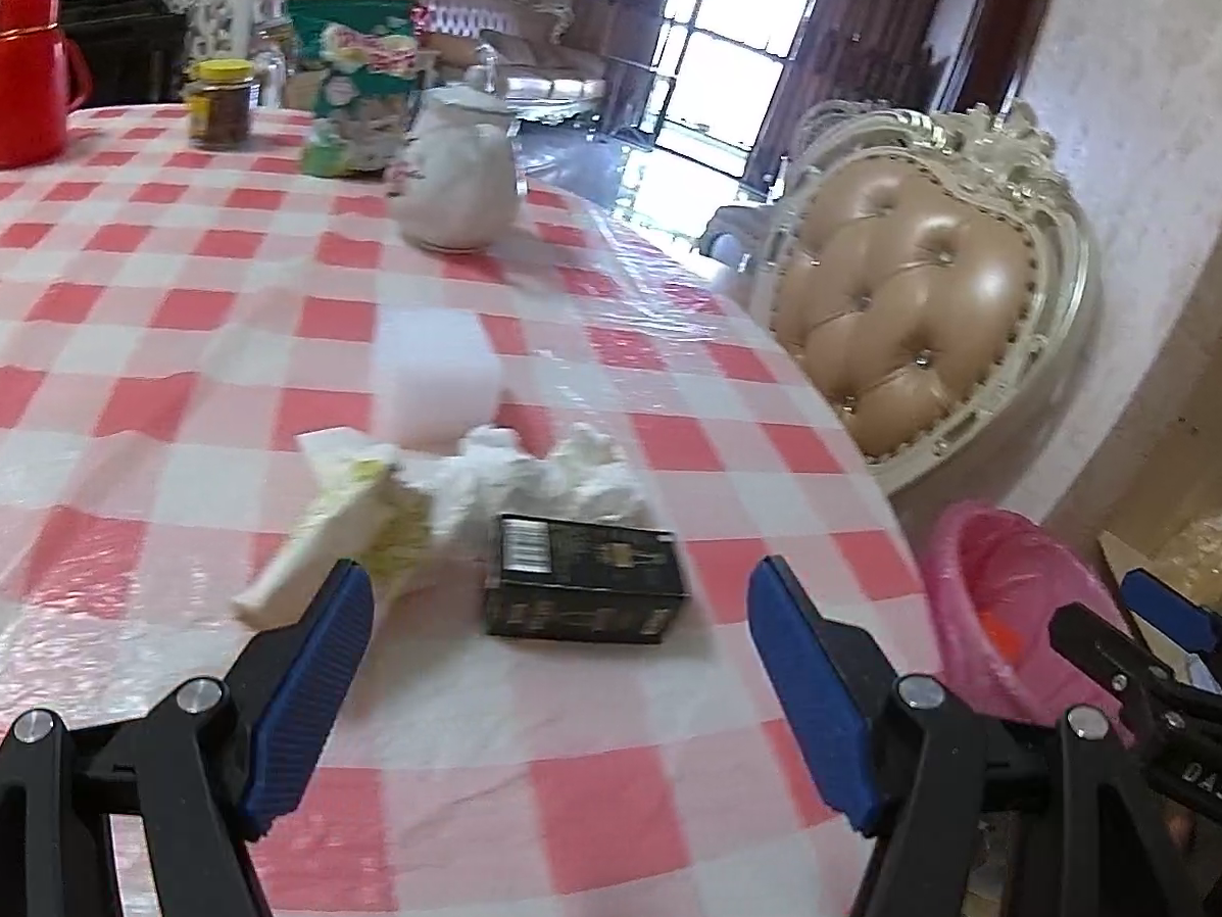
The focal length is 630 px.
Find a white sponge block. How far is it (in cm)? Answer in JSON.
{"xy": [438, 377], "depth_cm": 32.8}
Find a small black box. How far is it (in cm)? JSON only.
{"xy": [583, 578], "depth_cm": 25.2}
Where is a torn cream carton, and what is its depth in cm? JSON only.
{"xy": [341, 525], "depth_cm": 20.9}
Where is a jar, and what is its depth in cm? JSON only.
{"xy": [221, 103], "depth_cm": 62.1}
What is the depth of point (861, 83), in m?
4.197
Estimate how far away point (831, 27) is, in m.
4.099
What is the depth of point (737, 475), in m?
0.404
